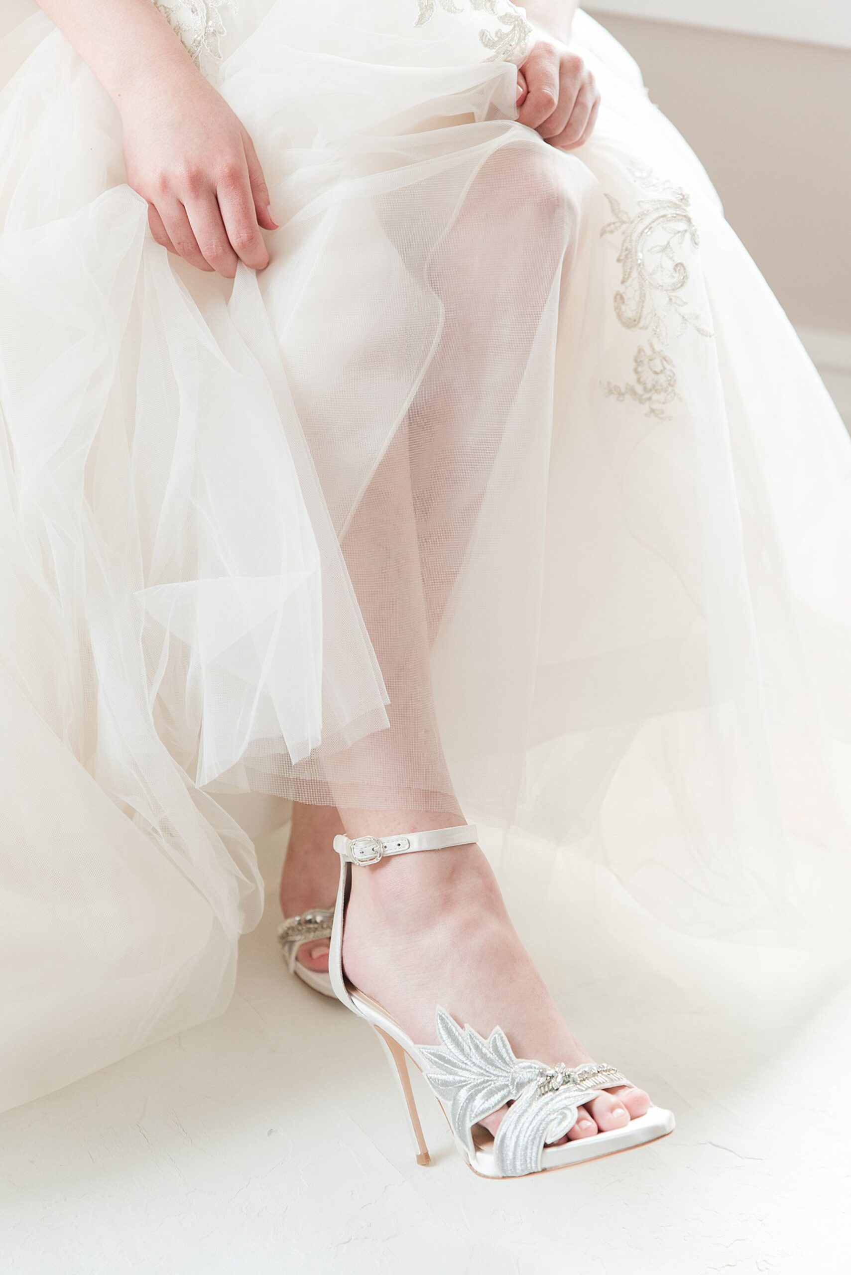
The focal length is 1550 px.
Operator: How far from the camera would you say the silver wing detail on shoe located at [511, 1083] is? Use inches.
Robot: about 30.9 in
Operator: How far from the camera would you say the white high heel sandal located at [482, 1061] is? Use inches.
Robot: about 31.4 in
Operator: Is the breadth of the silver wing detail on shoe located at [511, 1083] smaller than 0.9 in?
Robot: no
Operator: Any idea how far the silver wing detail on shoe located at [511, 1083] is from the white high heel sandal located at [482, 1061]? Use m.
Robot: about 0.020 m
